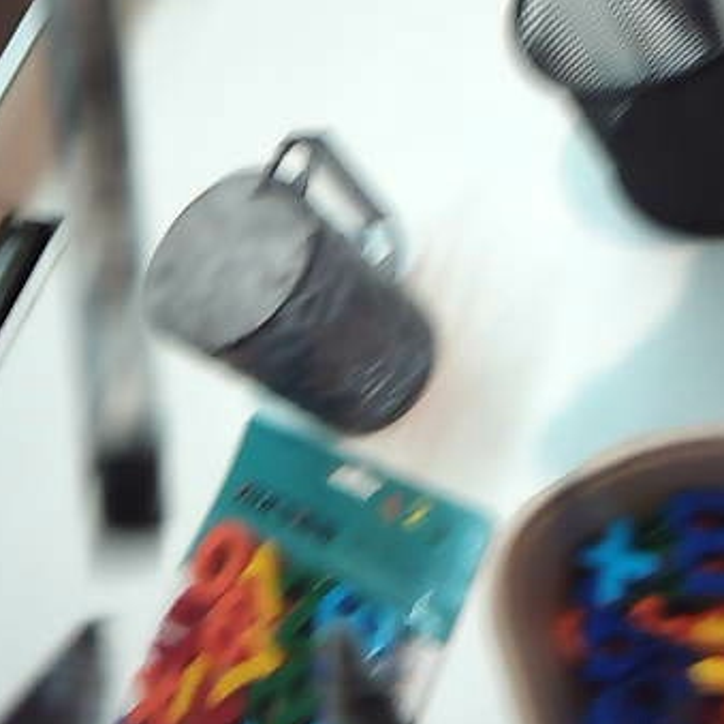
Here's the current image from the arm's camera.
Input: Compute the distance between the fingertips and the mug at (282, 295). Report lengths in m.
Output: 0.237 m
